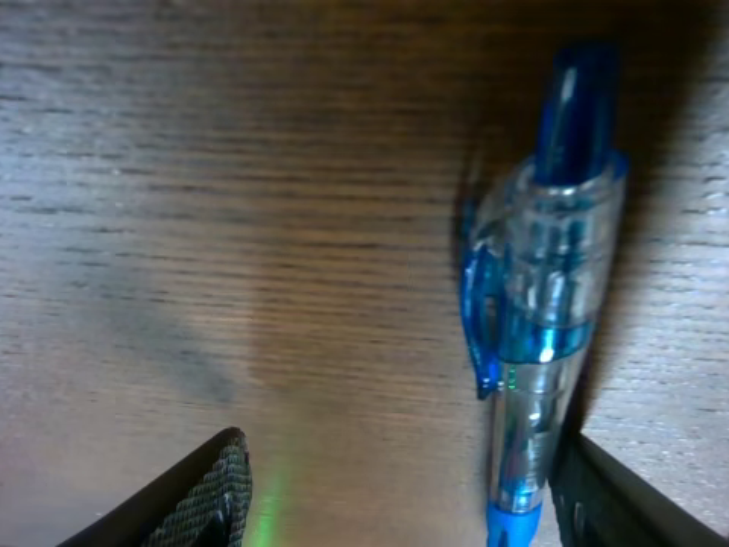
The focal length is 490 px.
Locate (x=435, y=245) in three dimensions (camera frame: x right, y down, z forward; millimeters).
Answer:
(9, -4, 63)

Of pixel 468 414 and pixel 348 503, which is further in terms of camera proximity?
pixel 348 503

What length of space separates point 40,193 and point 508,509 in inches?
3.82

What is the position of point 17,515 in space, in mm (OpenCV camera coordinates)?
(-131, 92, 196)

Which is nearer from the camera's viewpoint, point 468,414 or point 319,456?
point 468,414

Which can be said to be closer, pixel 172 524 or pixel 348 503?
pixel 172 524

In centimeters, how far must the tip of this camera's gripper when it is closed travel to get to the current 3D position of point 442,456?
1.6

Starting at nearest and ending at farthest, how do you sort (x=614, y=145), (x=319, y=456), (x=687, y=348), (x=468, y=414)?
(x=614, y=145), (x=687, y=348), (x=468, y=414), (x=319, y=456)

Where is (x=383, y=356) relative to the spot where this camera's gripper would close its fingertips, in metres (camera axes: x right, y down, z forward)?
(-0.004, -0.021, -0.012)

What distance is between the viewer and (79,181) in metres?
0.065

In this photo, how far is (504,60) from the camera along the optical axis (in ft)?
0.147

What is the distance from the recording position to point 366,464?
11.5 cm

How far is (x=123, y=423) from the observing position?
0.119 m

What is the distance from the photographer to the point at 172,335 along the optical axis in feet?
0.288

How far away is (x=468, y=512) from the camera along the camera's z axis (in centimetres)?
12.8

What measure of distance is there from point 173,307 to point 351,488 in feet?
0.239

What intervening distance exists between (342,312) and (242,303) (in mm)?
16

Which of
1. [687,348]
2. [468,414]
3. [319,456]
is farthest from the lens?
[319,456]

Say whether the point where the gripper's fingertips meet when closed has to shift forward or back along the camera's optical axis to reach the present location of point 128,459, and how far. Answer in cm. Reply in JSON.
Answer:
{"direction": "forward", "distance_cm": 4.1}

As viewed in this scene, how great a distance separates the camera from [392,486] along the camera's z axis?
0.403 ft

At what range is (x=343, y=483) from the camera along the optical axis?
0.412 ft

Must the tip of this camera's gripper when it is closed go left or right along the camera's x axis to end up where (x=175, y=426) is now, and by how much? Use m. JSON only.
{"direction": "left", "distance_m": 0.050}

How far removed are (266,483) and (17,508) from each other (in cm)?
11.8

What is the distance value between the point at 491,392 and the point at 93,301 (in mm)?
68

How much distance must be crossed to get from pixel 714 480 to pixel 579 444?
0.135 feet

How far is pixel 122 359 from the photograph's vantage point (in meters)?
0.097

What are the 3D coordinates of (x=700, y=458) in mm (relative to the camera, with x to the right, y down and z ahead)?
(65, 36, 90)
